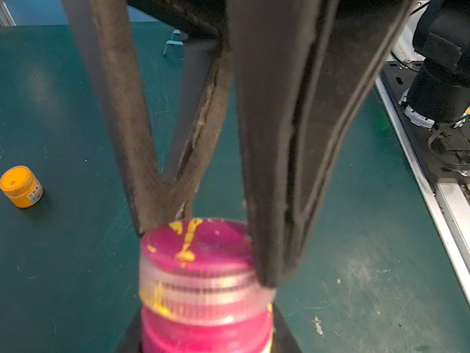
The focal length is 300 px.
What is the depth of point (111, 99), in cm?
7.4
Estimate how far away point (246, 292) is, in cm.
6.7
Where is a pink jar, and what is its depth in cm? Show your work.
Position in the image: (205, 339)
Endpoints: (141, 300), (272, 300)
Size in pixels = 272 − 141 = 131 px
Actual size ≈ 3.0 cm
Depth = focal length × actual size ÷ size in pixels = 300 × 3.0 ÷ 131 = 6.9 cm
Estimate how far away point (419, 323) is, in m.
0.253
